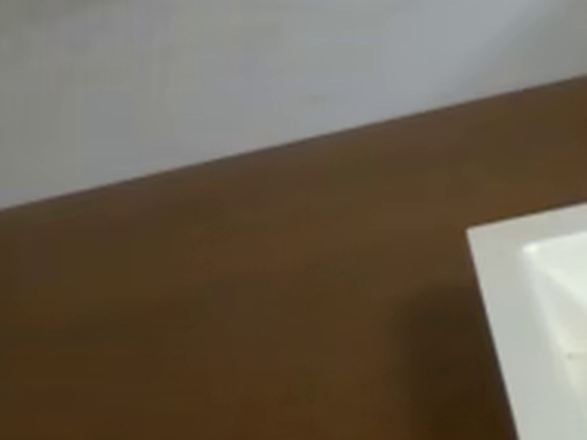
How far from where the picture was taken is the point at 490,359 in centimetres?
38.8

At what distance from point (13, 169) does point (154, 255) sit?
144 millimetres

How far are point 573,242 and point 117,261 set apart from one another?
0.904 ft

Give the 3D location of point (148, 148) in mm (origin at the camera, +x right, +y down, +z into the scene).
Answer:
(-89, -44, 630)

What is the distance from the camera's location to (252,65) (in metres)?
0.606

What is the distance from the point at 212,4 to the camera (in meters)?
0.590

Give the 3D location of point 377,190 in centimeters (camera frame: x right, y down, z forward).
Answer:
(4.7, -1.6, 54.0)

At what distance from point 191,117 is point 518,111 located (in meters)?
0.199

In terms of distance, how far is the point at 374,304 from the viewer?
445 millimetres

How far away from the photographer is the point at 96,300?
0.519 meters

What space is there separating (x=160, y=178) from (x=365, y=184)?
150 mm

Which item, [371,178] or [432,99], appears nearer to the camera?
[371,178]

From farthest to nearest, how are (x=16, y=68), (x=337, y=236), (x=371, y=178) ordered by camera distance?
(x=16, y=68)
(x=371, y=178)
(x=337, y=236)

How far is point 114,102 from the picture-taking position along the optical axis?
618 mm

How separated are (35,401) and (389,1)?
30.2cm

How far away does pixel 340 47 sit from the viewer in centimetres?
59.9

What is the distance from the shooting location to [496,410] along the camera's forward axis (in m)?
0.361

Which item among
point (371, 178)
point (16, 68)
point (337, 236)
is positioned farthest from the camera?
point (16, 68)

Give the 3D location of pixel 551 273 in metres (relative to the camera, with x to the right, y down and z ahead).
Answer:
(0.097, 0.020, 0.365)

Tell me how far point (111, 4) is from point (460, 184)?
0.760ft

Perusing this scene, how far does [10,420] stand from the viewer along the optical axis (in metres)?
0.445
